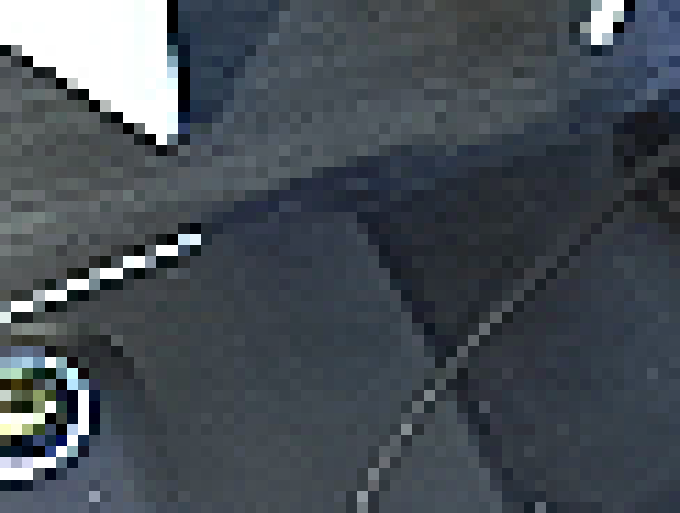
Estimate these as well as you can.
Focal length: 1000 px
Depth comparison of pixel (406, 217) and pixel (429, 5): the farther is pixel (429, 5).
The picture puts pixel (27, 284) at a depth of 29.4 inches.
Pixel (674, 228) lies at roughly 21.8 inches from the camera.
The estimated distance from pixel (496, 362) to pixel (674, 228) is 5.5 inches.
